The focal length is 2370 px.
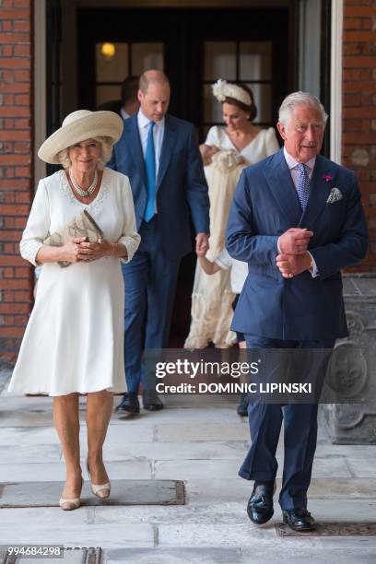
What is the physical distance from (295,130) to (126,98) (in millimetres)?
8316

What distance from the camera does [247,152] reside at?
47.5 ft

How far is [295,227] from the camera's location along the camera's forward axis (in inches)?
373

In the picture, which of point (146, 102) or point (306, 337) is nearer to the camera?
point (306, 337)

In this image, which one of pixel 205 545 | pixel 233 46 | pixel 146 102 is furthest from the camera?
pixel 233 46

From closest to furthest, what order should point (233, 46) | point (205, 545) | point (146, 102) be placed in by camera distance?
1. point (205, 545)
2. point (146, 102)
3. point (233, 46)

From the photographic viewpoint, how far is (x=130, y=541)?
9437 mm

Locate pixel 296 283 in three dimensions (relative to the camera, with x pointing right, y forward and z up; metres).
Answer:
(0.43, 9.45, -0.01)

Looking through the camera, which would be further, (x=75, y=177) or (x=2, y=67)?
(x=2, y=67)

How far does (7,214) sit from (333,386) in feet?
12.9

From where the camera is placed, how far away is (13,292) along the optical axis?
16.1m

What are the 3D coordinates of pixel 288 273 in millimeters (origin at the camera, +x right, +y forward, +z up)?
(395, 9250, 34)

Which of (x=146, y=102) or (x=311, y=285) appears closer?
(x=311, y=285)

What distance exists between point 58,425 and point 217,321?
209 inches

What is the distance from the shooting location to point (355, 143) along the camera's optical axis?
1573 centimetres

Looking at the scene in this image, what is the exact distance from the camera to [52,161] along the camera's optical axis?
10.3 meters

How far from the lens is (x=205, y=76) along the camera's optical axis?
852 inches

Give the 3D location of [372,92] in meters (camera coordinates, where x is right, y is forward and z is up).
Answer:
(1.22, 15.67, 1.25)

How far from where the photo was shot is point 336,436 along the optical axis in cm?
1255

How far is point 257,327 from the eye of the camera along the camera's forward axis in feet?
31.2

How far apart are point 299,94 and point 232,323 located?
103 centimetres

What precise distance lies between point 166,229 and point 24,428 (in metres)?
1.55

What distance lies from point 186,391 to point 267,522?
5068mm
